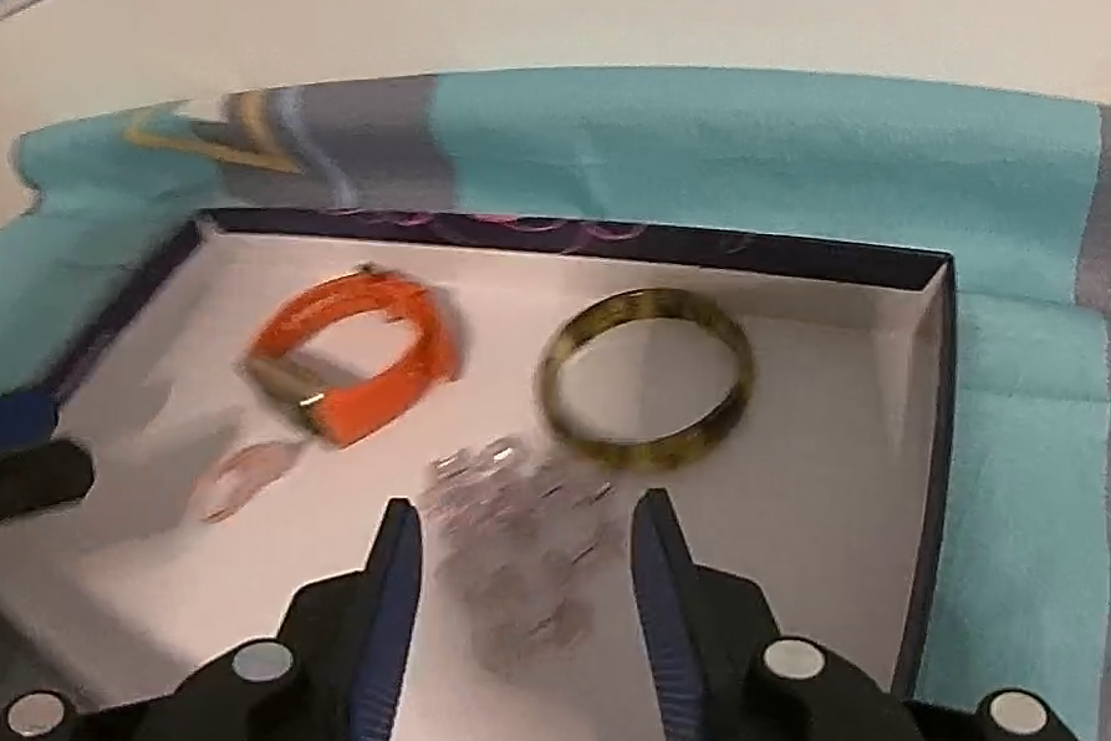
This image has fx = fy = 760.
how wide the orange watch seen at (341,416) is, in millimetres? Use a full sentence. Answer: To grasp the orange watch seen at (341,416), the gripper must open about 60 mm.
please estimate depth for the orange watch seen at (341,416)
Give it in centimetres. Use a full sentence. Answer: The camera is separated from the orange watch seen at (341,416) by 22.1 cm.
